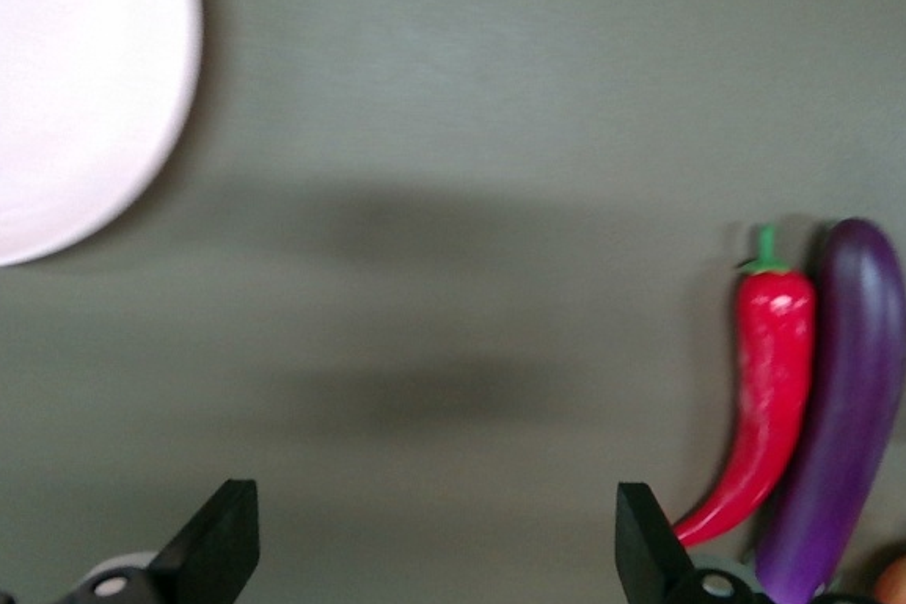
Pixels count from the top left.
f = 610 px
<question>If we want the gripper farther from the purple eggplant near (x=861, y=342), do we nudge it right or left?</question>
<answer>left</answer>
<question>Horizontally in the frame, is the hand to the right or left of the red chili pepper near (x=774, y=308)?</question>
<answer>left</answer>
